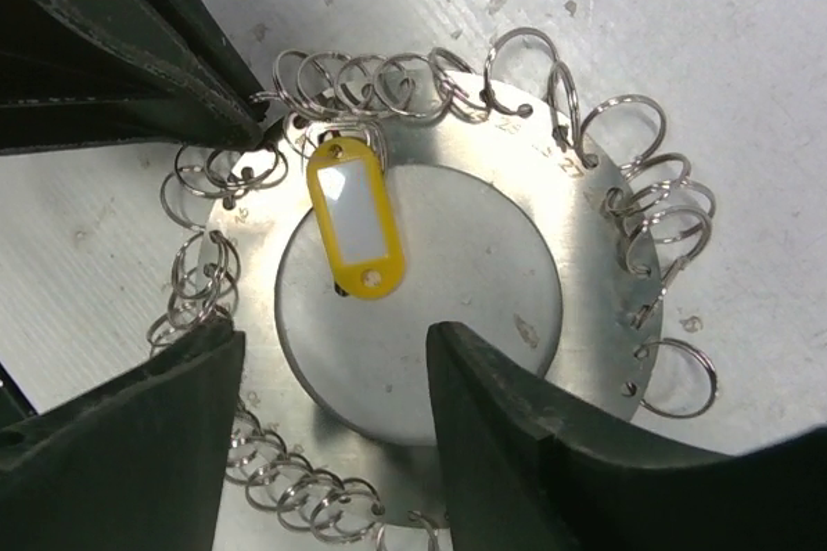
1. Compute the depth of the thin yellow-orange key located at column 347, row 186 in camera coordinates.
18.0 centimetres
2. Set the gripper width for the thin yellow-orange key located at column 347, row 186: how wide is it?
2.3 centimetres
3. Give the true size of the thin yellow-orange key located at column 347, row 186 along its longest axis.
5.0 centimetres
